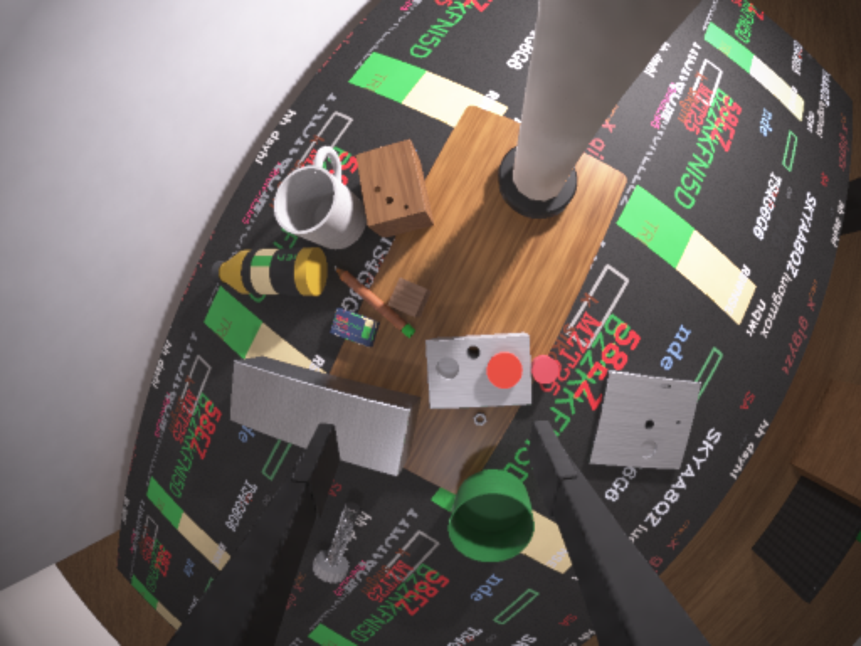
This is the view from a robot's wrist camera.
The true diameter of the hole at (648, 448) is 2.3 cm.
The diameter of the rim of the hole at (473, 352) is 1.4 cm.
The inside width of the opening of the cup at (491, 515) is 8.8 cm.
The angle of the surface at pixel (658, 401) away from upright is 90 degrees.
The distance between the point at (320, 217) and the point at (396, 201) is 12.4 cm.
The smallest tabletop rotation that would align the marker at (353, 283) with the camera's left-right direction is 40 degrees.
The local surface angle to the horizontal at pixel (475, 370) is 0 degrees.
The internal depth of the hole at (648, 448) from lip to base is 0.3 cm.
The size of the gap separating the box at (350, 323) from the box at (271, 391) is 4.4 cm.
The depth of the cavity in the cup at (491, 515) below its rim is 6.1 cm.
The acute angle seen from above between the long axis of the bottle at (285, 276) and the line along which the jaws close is 4 degrees.
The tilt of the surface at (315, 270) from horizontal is 89 degrees.
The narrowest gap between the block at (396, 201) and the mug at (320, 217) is 1.5 cm.
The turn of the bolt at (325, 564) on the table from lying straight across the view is 69 degrees.
